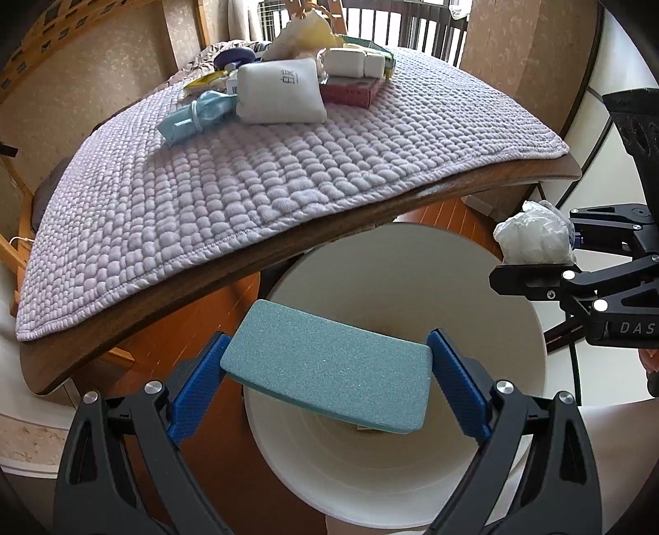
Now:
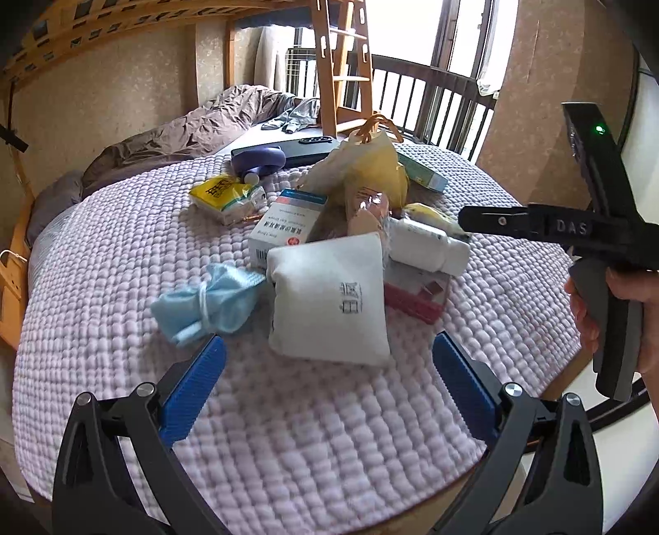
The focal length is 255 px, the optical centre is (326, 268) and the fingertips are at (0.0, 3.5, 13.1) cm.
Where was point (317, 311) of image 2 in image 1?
[266, 83]
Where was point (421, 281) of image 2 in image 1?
[351, 82]
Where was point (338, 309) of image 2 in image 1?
[280, 81]
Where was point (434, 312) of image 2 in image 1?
[363, 95]
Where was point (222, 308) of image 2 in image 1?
[206, 107]
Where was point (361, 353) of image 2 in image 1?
[302, 110]
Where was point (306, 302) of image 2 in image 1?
[258, 82]
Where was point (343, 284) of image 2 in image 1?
[283, 70]
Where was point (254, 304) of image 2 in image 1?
[229, 108]
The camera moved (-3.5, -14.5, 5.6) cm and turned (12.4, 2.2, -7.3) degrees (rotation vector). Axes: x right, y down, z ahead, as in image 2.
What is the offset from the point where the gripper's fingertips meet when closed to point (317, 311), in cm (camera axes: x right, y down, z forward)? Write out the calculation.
Match in image 1: (266, 83)
Lens distortion: too large to triangulate
Depth ≈ 14.2 cm
Right of the camera = (x - centre x) · depth / focal length = (317 - 326) · 14.2 / 255 = -0.5 cm
Down from the camera = (y - centre y) · depth / focal length = (311 - 268) · 14.2 / 255 = 2.4 cm
From the fingertips = (right, down, depth) - fingertips = (-0.5, 2.4, 14.2) - (0.0, 3.5, 13.1) = (-0.5, -1.1, 1.1) cm
Between the fingers? maybe
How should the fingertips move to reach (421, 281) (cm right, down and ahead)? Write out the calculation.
Match in image 1: (351, 82)
Lens distortion: too large to triangulate
Depth ≈ 18.3 cm
Right of the camera ≈ 7.3 cm
Down from the camera ≈ 1.0 cm
From the fingertips = (right, down, depth) - fingertips = (7.3, 1.0, 18.3) - (0.0, 3.5, 13.1) = (7.3, -2.5, 5.2) cm
Between the fingers? no
